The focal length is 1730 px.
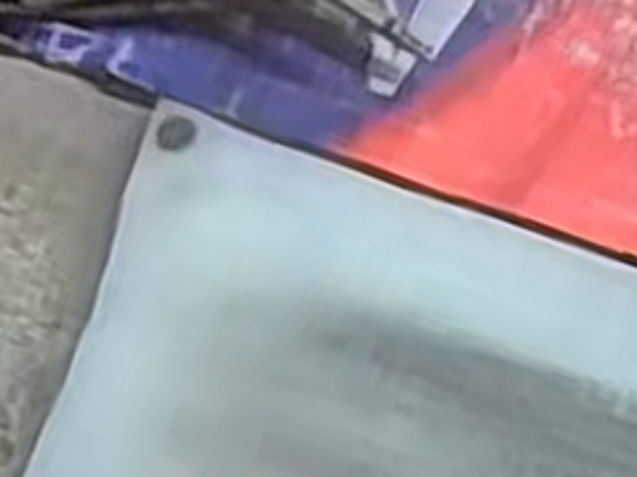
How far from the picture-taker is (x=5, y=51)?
0.360 metres

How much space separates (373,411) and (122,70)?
0.087 metres

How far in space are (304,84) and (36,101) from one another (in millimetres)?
54

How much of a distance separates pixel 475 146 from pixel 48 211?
3.39 inches

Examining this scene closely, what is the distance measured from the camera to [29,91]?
35.7 cm

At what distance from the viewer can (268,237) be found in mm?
338

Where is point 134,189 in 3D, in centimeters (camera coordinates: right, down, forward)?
(-3.6, -0.9, 34.5)

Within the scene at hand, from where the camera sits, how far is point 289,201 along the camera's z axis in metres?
0.339

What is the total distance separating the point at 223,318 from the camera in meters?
0.334

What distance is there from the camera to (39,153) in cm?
35.5

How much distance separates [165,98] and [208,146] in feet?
0.047

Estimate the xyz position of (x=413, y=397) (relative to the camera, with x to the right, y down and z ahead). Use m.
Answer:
(0.018, 0.030, 0.328)

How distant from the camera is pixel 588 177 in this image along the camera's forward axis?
0.340 m

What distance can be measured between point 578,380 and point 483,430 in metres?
0.021

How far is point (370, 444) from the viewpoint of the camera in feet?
1.069

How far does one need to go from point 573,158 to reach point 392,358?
0.055 m

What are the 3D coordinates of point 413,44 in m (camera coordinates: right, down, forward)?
(0.019, -0.039, 0.350)

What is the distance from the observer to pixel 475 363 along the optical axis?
1.080ft
